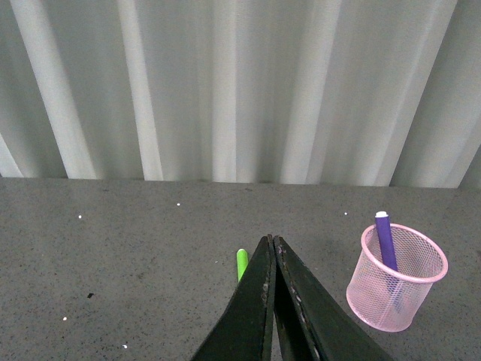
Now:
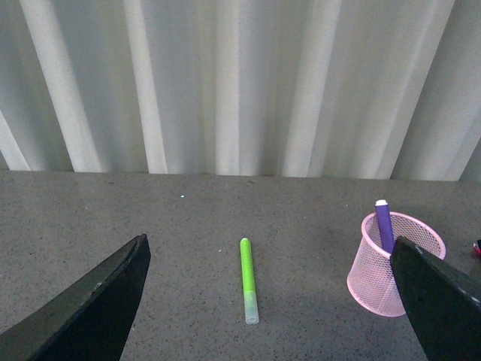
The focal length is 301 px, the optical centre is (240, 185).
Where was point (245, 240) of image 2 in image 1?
[242, 250]
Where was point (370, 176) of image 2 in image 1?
[369, 183]
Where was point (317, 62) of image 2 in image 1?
[316, 67]
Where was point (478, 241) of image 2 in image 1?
[478, 252]
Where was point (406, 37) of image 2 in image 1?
[406, 42]
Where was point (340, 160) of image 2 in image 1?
[338, 166]
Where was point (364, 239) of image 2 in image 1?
[363, 252]
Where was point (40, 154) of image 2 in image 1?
[33, 160]
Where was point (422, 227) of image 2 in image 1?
[423, 240]
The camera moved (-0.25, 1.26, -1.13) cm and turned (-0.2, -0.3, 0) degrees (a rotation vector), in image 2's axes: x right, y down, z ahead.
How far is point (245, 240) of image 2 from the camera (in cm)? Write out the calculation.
Same point in image 1: (242, 250)
Lens distortion: small
Corrected for the turn = (242, 250) rotated by (0.2, 0.3, 0) degrees = (244, 249)
Shift in y = 249 - 240 = 9 px, too small to triangulate
Depth by eye ≈ 45.8 cm
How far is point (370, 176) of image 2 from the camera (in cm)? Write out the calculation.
Same point in image 1: (369, 183)
Lens distortion: small
Corrected for the turn = (369, 183) rotated by (0.2, 0.3, 0) degrees = (371, 182)
Shift in y = 182 - 176 = 6 px, too small to triangulate
Depth by eye ≈ 65.9 cm
